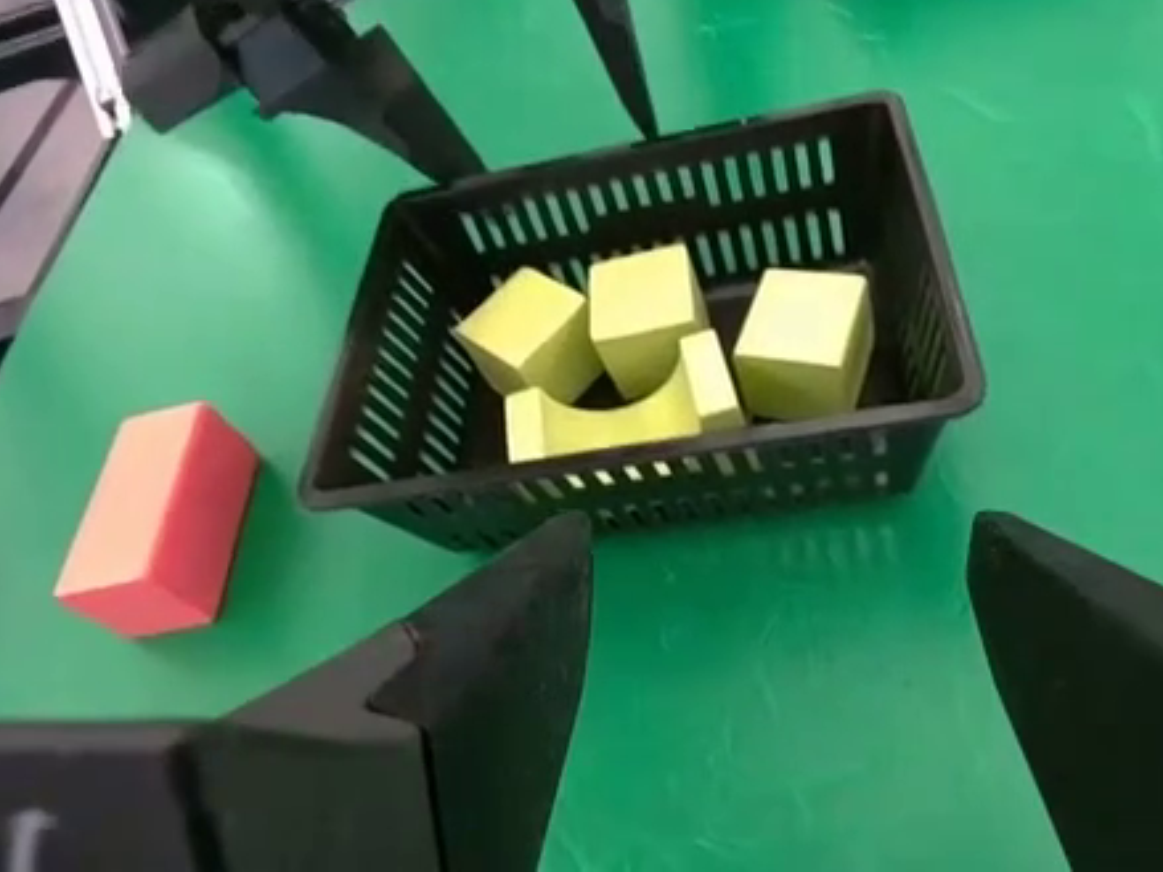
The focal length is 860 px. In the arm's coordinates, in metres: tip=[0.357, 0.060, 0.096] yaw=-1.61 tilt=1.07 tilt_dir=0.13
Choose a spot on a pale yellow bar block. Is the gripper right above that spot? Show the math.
Pale yellow bar block: pixel (555, 430)
Going straight down, the gripper lands at: (885, 766)
Error right in the picture: about -0.070 m
Error up in the picture: about 0.080 m
Picture right, in the arm's axes = (cos(yaw), sin(yaw)) = (cos(-1.61), sin(-1.61)) = (-0.039, -0.999)
Picture up, in the arm's axes = (-sin(yaw), cos(yaw)) = (0.999, -0.039)
Move = error right * picture right + error up * picture up = -0.070 * (-0.039, -0.999) + 0.080 * (0.999, -0.039) = (0.083, 0.067) m
Target = tip + move = (0.357, 0.060) + (0.083, 0.067) = (0.440, 0.127) m
Distance to move = sqrt(0.083^2 + 0.067^2) = 0.107 m
Lined up (within 0.02 m)? 0.107 >= 0.02, so no
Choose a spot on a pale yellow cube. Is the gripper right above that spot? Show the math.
Pale yellow cube: pixel (525, 343)
Going straight down, the gripper lands at: (885, 766)
Error right in the picture: about -0.079 m
Error up in the picture: about 0.108 m
Picture right, in the arm's axes = (cos(yaw), sin(yaw)) = (cos(-1.61), sin(-1.61)) = (-0.039, -0.999)
Picture up, in the arm's axes = (-sin(yaw), cos(yaw)) = (0.999, -0.039)
Move = error right * picture right + error up * picture up = -0.079 * (-0.039, -0.999) + 0.108 * (0.999, -0.039) = (0.111, 0.075) m
Target = tip + move = (0.357, 0.060) + (0.111, 0.075) = (0.468, 0.135) m
Distance to move = sqrt(0.111^2 + 0.075^2) = 0.134 m
Lined up (within 0.02 m)? 0.134 >= 0.02, so no
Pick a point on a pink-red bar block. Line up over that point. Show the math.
Pink-red bar block: pixel (144, 579)
Going straight down, the gripper lands at: (885, 766)
Error right in the picture: about -0.179 m
Error up in the picture: about 0.050 m
Picture right, in the arm's axes = (cos(yaw), sin(yaw)) = (cos(-1.61), sin(-1.61)) = (-0.039, -0.999)
Picture up, in the arm's axes = (-sin(yaw), cos(yaw)) = (0.999, -0.039)
Move = error right * picture right + error up * picture up = -0.179 * (-0.039, -0.999) + 0.050 * (0.999, -0.039) = (0.057, 0.177) m
Target = tip + move = (0.357, 0.060) + (0.057, 0.177) = (0.414, 0.237) m
Distance to move = sqrt(0.057^2 + 0.177^2) = 0.186 m
Already lined up (within 0.02 m)? 0.186 >= 0.02, so no
